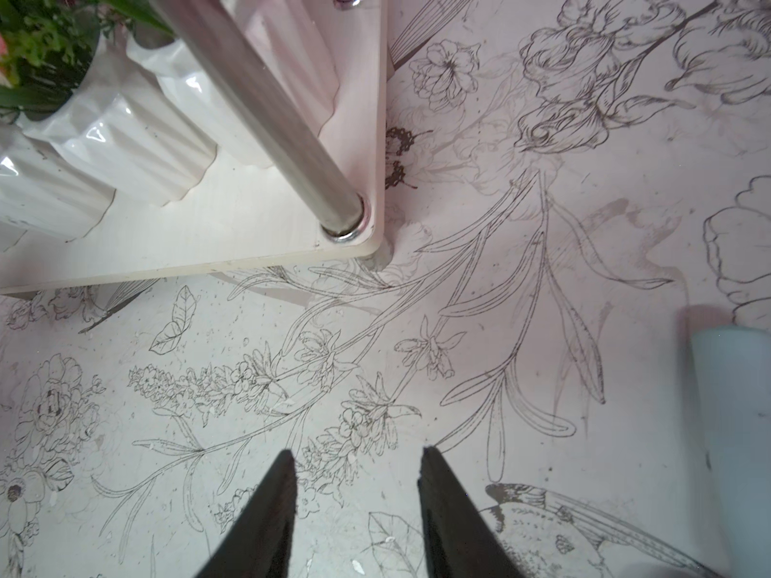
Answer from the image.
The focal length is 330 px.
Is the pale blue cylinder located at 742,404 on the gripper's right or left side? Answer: right
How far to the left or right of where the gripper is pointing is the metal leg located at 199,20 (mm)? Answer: 40 left
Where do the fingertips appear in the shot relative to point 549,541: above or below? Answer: above
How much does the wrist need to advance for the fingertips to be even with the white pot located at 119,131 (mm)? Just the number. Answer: 144
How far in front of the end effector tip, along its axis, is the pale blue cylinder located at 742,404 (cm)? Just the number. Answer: 3.8
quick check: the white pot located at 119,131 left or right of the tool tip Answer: left
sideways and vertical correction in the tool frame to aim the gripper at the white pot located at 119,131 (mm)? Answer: 140 left, 77 up
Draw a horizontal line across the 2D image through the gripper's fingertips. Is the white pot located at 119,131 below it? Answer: no
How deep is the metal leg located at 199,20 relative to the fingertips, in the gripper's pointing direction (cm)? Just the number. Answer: 3.7
